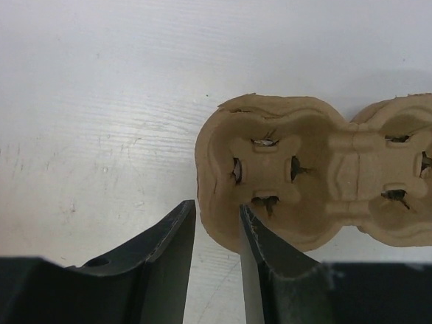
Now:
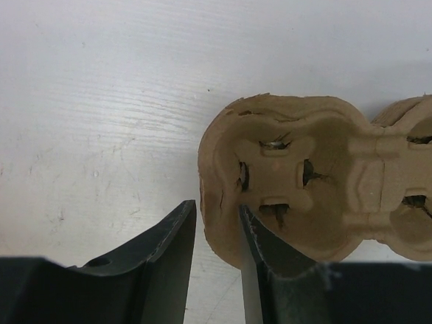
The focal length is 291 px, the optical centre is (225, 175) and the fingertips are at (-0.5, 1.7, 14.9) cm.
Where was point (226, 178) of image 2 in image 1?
[220, 167]
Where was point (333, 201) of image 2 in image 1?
[317, 192]
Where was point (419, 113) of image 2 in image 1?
[389, 111]
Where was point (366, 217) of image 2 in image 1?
[347, 206]
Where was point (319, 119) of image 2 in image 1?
[300, 116]
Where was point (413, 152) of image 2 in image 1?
[392, 150]
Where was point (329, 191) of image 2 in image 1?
[313, 183]
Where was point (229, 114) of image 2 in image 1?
[221, 111]
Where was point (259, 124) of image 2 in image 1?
[248, 121]
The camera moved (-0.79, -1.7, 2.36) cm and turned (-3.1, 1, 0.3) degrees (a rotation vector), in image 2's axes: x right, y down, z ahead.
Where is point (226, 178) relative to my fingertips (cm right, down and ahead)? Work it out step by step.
In image 1: (220, 167)
Lens distortion: small
Without the rotation = (220, 167) rotated by (3.1, -1, -0.3) degrees = (215, 151)
Disparity in y = 151 - 178 = -27 px
Pixels from centre = 151 - 175 = -24 px
Depth = (focal length * move down - pixels from centre * move ahead) / disparity = (291 * (-1.7) - (-24) * 2.36) / (-27) = (-494.7 - (-56.64)) / (-27) = -438.06 / (-27) = 16.2 cm
Right of the camera = (x - centre x) * depth / focal length = (226 - 225) * 16.2 / 291 = 0.1 cm
Down from the camera = (y - centre y) * depth / focal length = (178 - 175) * 16.2 / 291 = 0.2 cm
From the fingertips = (right, down, depth) - fingertips = (0.1, 0.2, 16.2) - (-0.5, 1.7, 14.9) = (0.6, -1.5, 1.3) cm
Between the fingers? no
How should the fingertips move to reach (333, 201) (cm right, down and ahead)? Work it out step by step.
In image 1: (317, 192)
Lens distortion: small
Without the rotation = (317, 192) rotated by (3.1, -1, -0.3) degrees = (311, 176)
Disparity in y = 176 - 201 = -25 px
Pixels from centre = 176 - 175 = 1 px
Depth = (focal length * move down - pixels from centre * move ahead) / disparity = (291 * (-1.7) - 1 * 2.36) / (-25) = (-494.7 - 2.36) / (-25) = -497.06 / (-25) = 19.9 cm
Right of the camera = (x - centre x) * depth / focal length = (333 - 225) * 19.9 / 291 = 7.4 cm
Down from the camera = (y - centre y) * depth / focal length = (201 - 175) * 19.9 / 291 = 1.8 cm
From the fingertips = (right, down, depth) - fingertips = (7.4, 1.8, 19.9) - (-0.5, 1.7, 14.9) = (7.9, 0.1, 5.0) cm
Between the fingers? no
